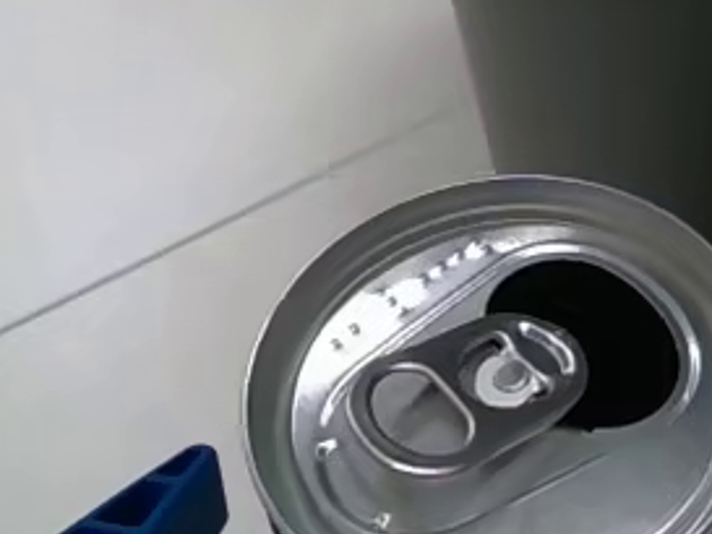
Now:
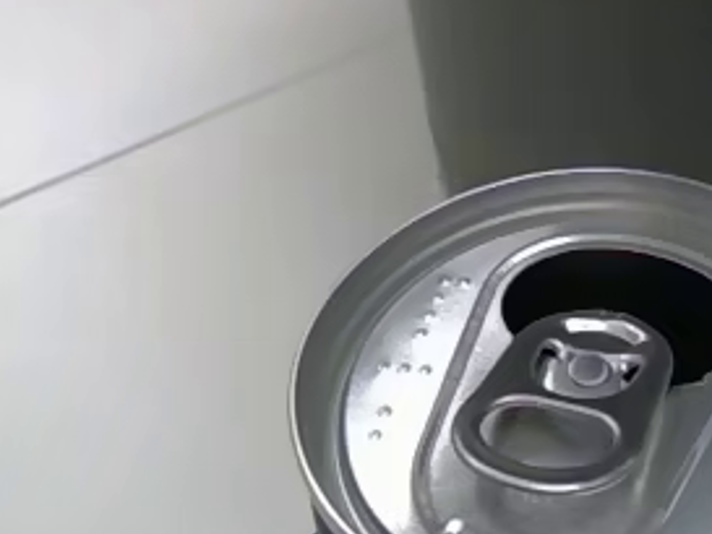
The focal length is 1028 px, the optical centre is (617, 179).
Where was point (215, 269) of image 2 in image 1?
hidden
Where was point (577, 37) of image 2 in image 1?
[667, 151]
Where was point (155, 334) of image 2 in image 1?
[220, 449]
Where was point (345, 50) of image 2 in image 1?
[421, 119]
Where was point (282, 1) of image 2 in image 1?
[357, 65]
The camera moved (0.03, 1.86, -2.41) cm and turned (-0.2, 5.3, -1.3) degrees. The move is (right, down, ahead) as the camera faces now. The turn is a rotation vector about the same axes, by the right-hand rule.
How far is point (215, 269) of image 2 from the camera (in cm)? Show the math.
In image 1: hidden, so can't triangulate
Depth ≈ 24.2 cm
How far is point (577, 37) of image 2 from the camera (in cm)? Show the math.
In image 1: (667, 151)
Lens distortion: small
Without the rotation = (667, 151) rotated by (0.2, -5.3, 1.3) degrees = (573, 147)
Disparity in y = 147 - 37 = 110 px
Pixels from centre = 147 - 179 = -32 px
Depth = (focal length · move down - pixels from centre · move ahead) / disparity = (1028 · 1.86 - (-32) · (-2.41)) / 110 = (1912.08 - 77.12) / 110 = 1834.96 / 110 = 16.7 cm
